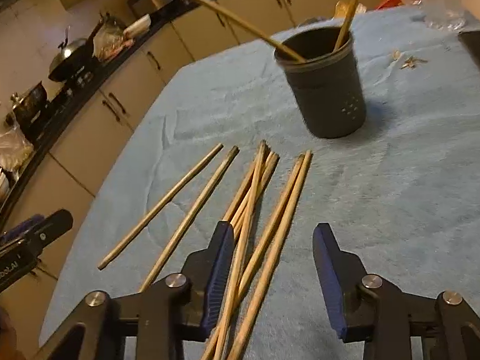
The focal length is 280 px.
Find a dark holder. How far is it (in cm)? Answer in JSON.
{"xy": [326, 86], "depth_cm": 24.3}
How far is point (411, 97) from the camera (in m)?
0.284
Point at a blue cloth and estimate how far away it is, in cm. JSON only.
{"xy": [475, 193], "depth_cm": 18.1}
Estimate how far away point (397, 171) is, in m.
0.229
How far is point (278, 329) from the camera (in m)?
0.175
